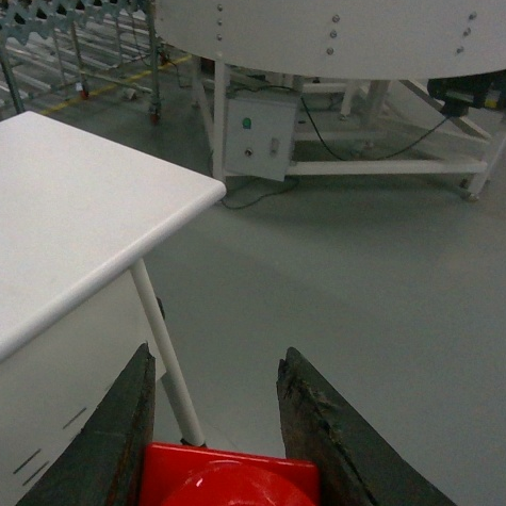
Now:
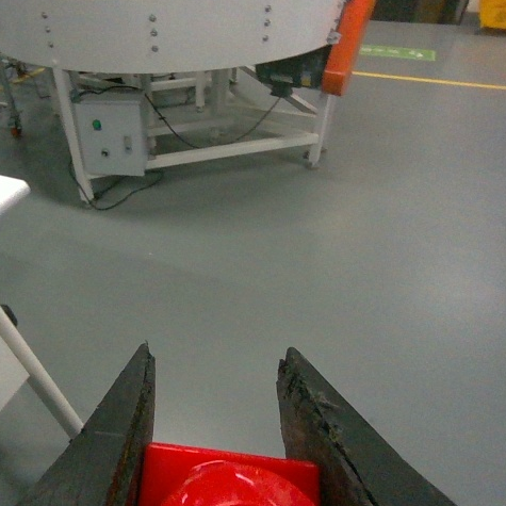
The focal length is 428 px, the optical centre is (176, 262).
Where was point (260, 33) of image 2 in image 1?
[455, 43]
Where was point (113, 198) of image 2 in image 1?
[244, 199]
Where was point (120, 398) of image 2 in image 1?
on the gripper
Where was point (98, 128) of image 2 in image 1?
[247, 126]
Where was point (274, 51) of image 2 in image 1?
[465, 65]
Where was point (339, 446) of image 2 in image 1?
on the gripper
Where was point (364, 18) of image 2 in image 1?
out of view
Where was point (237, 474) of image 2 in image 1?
on the gripper
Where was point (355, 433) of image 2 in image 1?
on the gripper
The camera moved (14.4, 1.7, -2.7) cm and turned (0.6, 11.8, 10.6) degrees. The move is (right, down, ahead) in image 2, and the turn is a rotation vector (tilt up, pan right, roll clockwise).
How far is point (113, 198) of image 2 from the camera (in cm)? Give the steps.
Same point in image 1: (244, 199)
Lens distortion: small
With the camera's turn undone = (244, 199) rotated by (-0.6, -11.8, -10.6) degrees = (144, 201)
Shift in x = 144 - 113 = 31 px
Pixels from centre = 144 - 176 = -32 px
Depth = (focal length * move right - pixels from centre * move ahead) / shift = (428 * 14.4 - (-32) * (-2.7)) / 31 = (6163.2 - 86.4) / 31 = 6076.8 / 31 = 196.0 cm
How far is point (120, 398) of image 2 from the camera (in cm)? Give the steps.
Same point in image 1: it moves with the camera, so can't triangulate
Estimated depth ~ 7.8 cm
